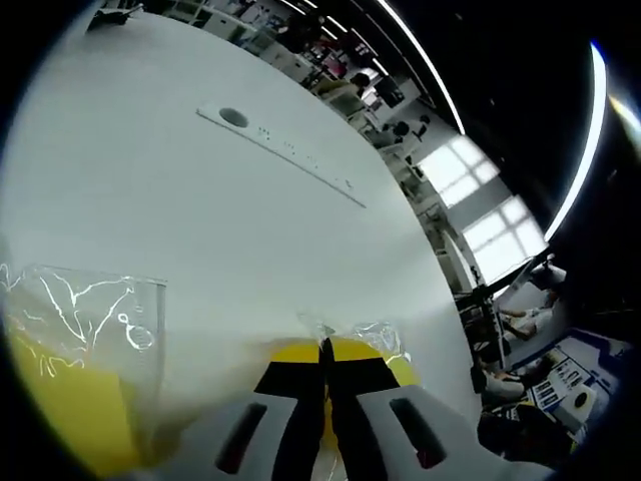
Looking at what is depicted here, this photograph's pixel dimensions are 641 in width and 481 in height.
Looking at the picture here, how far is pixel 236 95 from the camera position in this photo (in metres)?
0.244

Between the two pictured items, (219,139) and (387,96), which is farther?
(387,96)

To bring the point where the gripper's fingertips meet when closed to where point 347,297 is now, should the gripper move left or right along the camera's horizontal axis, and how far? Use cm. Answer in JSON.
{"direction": "right", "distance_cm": 2.3}

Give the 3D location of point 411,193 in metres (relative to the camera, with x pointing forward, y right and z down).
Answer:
(4.282, 1.879, -1.017)

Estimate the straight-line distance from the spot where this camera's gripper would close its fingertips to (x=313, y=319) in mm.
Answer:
25

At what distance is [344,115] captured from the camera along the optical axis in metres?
2.274

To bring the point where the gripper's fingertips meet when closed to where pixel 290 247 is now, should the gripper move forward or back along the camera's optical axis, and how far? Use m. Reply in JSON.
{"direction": "forward", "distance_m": 0.047}

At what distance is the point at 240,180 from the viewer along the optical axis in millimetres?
167

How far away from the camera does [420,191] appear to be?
4.418 m

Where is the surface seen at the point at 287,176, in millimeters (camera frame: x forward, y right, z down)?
(226, -41, -71)

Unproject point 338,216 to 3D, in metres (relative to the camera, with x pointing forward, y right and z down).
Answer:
(0.261, 0.016, -0.029)

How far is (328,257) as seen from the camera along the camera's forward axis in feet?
0.661

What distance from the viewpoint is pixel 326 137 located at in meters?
0.424

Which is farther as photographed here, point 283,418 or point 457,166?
point 457,166

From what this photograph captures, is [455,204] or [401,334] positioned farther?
[455,204]

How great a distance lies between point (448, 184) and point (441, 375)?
533.5cm

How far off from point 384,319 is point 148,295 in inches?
8.47

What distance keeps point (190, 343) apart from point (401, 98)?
3879mm

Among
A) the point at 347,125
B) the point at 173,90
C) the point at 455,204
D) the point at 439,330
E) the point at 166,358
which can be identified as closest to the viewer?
the point at 166,358

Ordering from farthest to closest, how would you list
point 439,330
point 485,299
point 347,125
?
point 347,125, point 485,299, point 439,330

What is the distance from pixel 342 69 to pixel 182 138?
11.498 ft

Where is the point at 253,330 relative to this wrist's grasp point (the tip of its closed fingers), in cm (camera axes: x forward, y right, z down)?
(-1.4, -3.8, 0.1)

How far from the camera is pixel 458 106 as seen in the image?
3.587 metres

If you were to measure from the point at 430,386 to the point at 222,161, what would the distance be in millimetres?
359

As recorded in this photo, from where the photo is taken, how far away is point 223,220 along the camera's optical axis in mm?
135

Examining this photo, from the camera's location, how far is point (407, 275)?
33.8cm

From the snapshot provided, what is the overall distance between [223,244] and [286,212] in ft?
0.254
